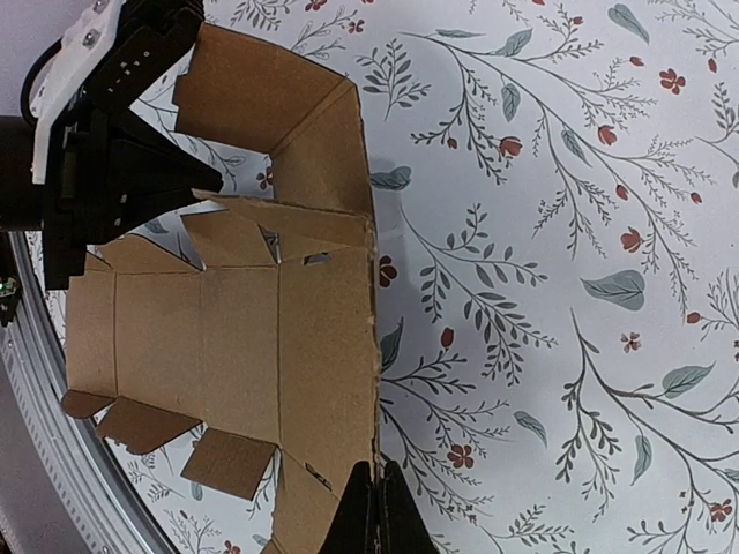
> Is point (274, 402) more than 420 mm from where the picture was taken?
no
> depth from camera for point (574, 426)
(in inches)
roughly 6.6 in
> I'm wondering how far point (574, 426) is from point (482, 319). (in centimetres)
roughly 7.3 cm
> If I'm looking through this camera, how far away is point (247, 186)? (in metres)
roughly 0.234 m
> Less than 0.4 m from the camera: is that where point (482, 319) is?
yes
